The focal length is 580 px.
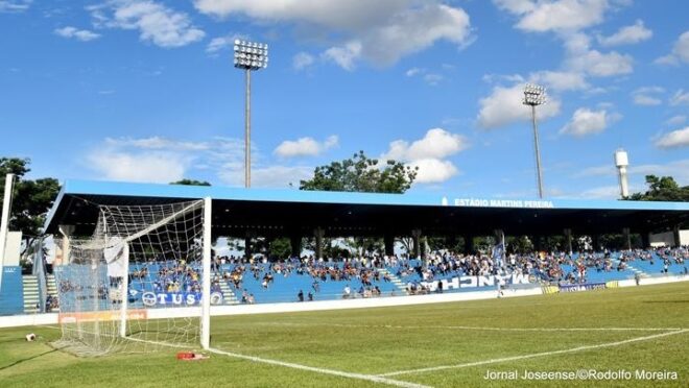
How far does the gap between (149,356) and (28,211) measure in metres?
60.1

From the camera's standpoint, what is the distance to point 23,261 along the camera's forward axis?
6688cm

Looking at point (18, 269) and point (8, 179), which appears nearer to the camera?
point (8, 179)

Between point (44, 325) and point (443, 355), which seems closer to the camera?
point (443, 355)

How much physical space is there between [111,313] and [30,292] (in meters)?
25.8

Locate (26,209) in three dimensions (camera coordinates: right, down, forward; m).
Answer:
(-34.39, 1.64, 62.75)

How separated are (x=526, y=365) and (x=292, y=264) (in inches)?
1583

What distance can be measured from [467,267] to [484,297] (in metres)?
6.54

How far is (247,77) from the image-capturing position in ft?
170

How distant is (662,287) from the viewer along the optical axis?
1507 inches

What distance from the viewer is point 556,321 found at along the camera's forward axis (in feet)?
47.5

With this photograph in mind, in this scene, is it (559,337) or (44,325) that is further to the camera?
(44,325)

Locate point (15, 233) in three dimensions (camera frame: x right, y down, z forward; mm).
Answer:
(-25658, 3050, 45188)

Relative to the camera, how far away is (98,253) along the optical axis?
1850 cm

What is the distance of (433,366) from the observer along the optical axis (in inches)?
313

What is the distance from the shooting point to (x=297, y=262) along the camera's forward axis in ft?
157

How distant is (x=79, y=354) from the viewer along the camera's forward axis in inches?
504

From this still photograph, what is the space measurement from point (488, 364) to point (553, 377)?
1330 millimetres

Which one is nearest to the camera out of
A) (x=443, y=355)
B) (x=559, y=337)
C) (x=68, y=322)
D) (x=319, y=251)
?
(x=443, y=355)

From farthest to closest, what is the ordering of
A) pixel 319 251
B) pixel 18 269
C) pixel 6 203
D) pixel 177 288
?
pixel 319 251 > pixel 18 269 > pixel 177 288 > pixel 6 203

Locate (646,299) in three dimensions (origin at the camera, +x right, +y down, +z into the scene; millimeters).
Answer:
(11829, 4147, 22703)

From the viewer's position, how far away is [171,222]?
19.4 metres

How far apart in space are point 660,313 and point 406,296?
2809cm
